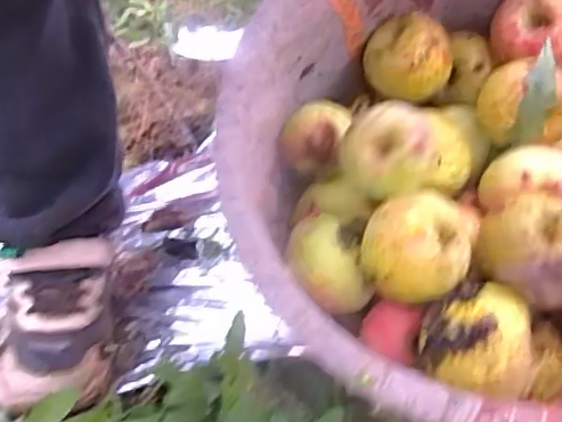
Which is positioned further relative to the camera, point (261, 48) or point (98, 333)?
point (98, 333)

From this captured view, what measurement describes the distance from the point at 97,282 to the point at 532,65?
0.391m

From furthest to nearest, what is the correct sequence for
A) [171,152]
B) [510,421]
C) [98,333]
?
[171,152] > [98,333] > [510,421]

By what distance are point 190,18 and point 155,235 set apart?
0.505 metres

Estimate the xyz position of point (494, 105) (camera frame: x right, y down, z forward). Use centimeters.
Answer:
(15.8, -7.9, 48.3)

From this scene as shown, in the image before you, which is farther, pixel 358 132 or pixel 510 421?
pixel 358 132

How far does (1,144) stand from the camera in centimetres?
49.4

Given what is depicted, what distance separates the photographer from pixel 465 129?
490 mm

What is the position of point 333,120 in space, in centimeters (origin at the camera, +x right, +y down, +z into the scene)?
(4.0, -7.0, 49.8)

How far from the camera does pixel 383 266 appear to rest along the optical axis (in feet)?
1.307

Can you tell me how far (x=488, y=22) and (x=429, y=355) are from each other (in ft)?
1.017

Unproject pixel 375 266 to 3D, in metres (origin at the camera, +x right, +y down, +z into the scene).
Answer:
(0.058, 0.033, 0.404)

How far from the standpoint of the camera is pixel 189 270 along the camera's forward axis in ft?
2.157

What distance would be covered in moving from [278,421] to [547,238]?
0.638 ft

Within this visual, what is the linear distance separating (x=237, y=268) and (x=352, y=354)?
0.330 metres

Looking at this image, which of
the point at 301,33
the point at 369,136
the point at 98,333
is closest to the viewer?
the point at 369,136

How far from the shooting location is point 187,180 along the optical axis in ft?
2.403

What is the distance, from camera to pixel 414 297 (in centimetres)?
40.0

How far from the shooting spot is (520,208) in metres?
0.411

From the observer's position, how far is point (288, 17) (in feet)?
1.487

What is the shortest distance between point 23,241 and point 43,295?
0.048 meters

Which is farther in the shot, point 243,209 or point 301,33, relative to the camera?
point 301,33

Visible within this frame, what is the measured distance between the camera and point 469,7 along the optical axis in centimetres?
54.8
